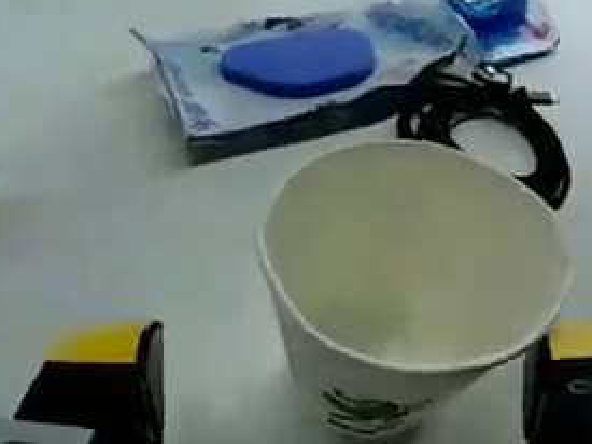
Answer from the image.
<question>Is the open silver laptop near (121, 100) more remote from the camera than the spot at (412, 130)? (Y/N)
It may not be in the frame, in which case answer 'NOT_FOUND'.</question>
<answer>NOT_FOUND</answer>
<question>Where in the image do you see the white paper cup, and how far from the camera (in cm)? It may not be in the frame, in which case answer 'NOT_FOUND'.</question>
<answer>(407, 289), 14.6 cm</answer>
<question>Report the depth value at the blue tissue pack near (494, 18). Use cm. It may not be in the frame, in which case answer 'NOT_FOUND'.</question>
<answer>~34.5 cm</answer>
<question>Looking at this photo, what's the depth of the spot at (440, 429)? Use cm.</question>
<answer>~14.7 cm</answer>
